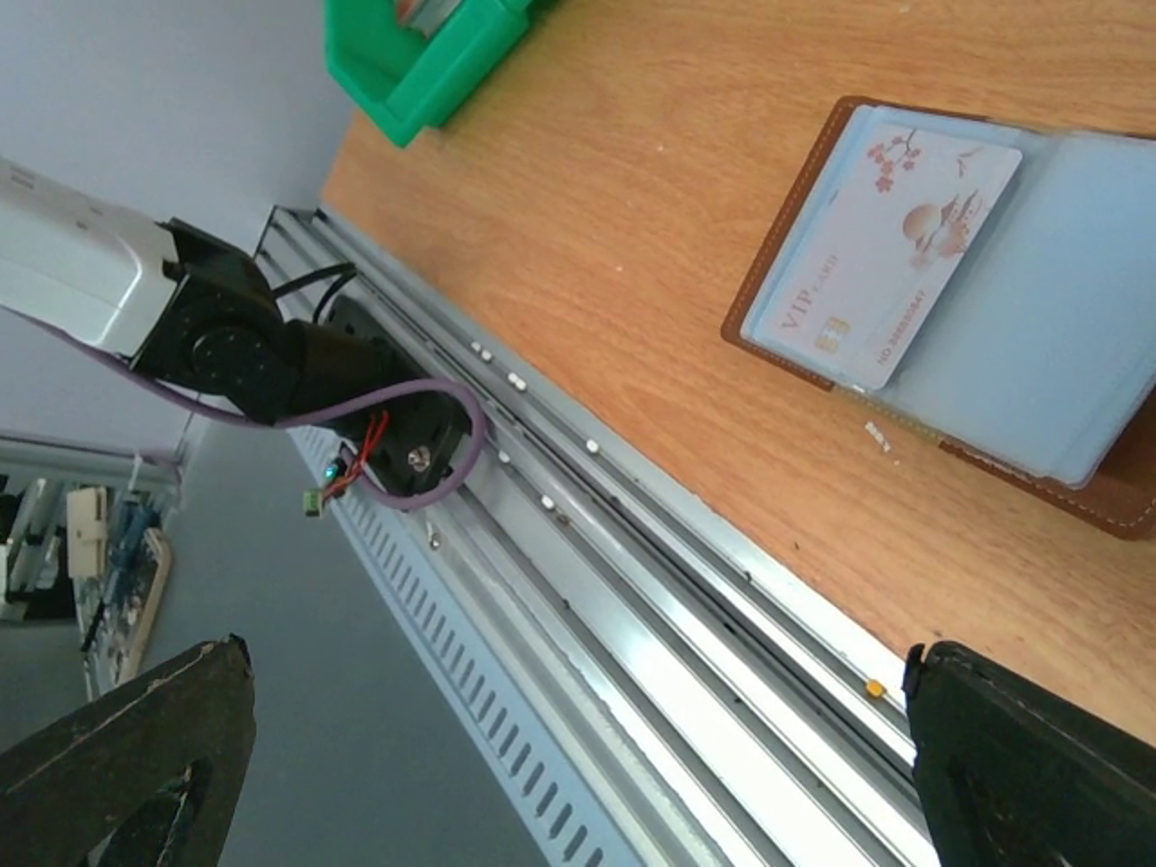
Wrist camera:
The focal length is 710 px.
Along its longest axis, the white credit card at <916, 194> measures 8.6 cm.
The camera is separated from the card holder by 18.8 cm.
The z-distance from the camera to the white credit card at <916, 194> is 23.9 cm.
